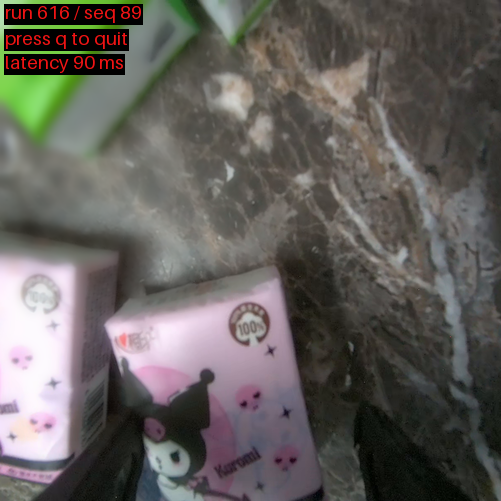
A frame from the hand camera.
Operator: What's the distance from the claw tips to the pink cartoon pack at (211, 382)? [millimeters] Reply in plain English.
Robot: My estimate: 26 mm.
